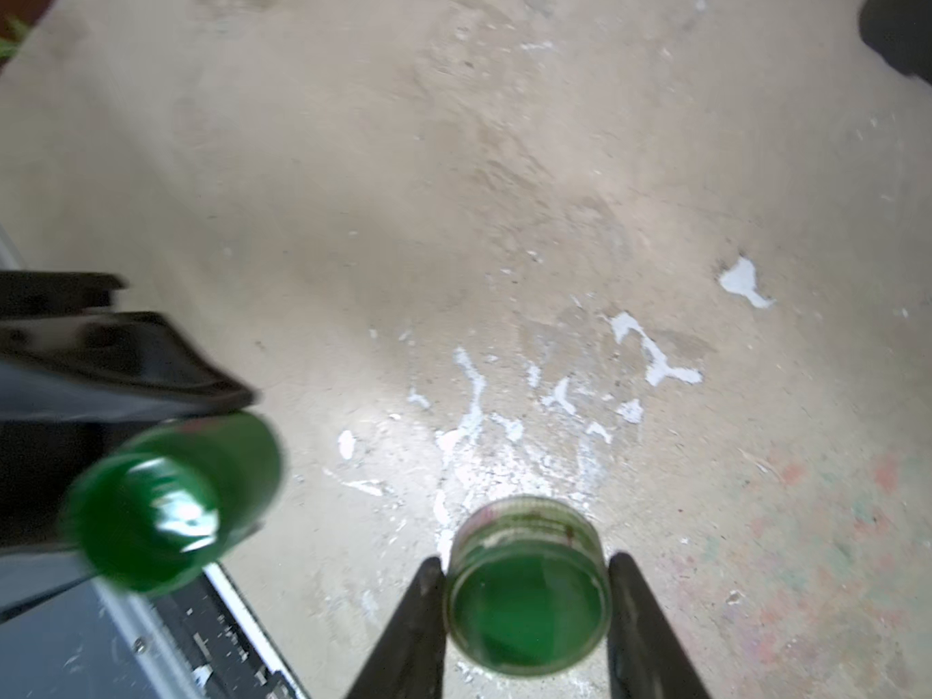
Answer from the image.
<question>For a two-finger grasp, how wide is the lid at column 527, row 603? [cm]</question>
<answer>3.0 centimetres.</answer>
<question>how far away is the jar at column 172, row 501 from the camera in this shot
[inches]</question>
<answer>3.9 inches.</answer>
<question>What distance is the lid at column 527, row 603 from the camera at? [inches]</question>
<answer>3.3 inches.</answer>
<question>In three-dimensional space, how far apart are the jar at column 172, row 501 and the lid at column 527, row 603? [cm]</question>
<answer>7.8 centimetres.</answer>
